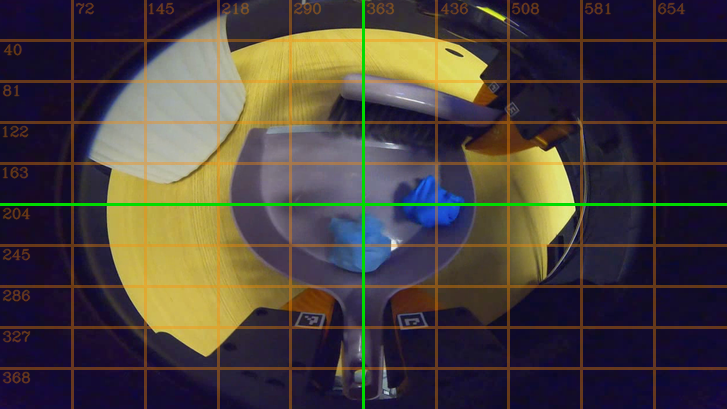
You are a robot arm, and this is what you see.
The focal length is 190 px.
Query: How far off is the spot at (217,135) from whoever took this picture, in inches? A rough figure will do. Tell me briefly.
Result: Depth: 6 in.
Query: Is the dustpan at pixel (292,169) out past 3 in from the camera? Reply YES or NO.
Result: YES
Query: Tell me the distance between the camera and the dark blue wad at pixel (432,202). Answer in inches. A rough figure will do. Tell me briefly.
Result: About 6 in from the camera.
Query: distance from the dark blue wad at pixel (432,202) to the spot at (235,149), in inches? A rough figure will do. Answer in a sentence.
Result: It comes to 9 in.
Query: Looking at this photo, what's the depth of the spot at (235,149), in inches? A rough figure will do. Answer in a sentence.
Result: It's roughly 7 in from the lens.
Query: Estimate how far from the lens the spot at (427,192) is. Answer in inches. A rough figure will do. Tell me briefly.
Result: 6 in, roughly.
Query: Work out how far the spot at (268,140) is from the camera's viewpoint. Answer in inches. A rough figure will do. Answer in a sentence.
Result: It's 6 in away.
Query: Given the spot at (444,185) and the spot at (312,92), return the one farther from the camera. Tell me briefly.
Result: Looks like the spot at (312,92).
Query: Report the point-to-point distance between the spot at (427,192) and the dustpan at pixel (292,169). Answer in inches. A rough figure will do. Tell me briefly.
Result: Estimated: 5 in.
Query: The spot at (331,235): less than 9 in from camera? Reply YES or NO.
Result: YES
